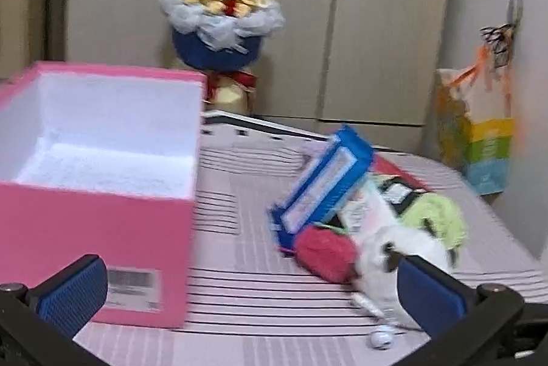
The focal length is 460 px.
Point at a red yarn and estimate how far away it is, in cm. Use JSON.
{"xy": [325, 256], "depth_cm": 37.0}
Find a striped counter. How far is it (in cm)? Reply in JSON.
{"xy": [243, 301], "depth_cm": 33.9}
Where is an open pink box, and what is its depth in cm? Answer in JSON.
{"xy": [61, 198], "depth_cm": 25.2}
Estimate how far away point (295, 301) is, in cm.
34.6
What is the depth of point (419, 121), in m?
1.316
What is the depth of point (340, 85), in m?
1.242
